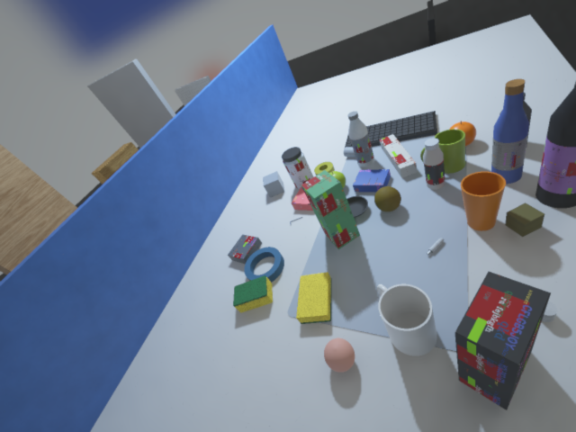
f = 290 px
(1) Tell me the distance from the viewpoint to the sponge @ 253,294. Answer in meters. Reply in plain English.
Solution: It's about 0.697 m away.
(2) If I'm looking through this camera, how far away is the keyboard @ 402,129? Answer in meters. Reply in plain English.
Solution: 0.971 m.
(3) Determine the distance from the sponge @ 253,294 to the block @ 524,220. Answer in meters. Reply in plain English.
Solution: Somewhere around 0.590 m.
